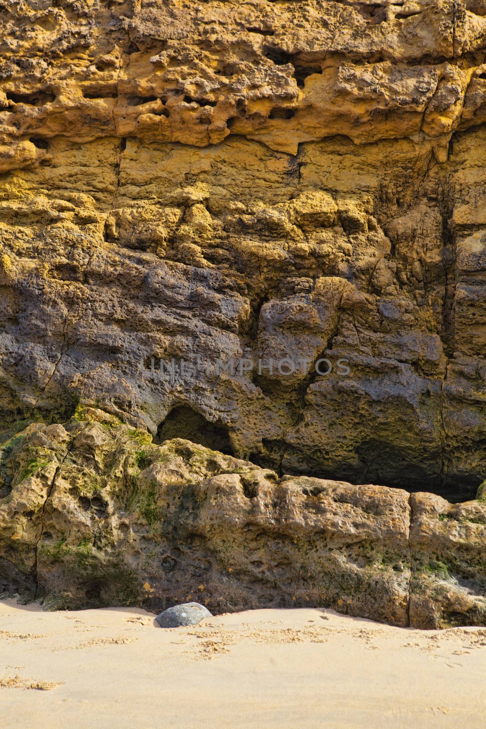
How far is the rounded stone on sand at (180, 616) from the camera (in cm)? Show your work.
Endpoints: (155, 621), (208, 610)
Physical size ≈ 36.6 cm
Size in the image = √((208 − 155)² + (621 − 610)²) = 54 px
Focal length ≈ 630 px
Depth = focal length × physical size / size in the image = 630 × 36.6 / 54 = 427.0 cm
